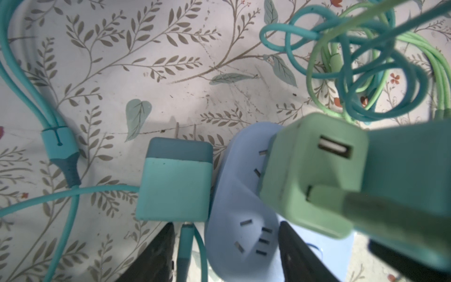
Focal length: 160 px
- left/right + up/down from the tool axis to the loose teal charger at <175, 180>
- Left 0.028 m, up 0.026 m
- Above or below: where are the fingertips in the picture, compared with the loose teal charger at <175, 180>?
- Below
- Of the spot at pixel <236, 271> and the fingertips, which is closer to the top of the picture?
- The fingertips
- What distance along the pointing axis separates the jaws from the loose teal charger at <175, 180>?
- 0.013 m
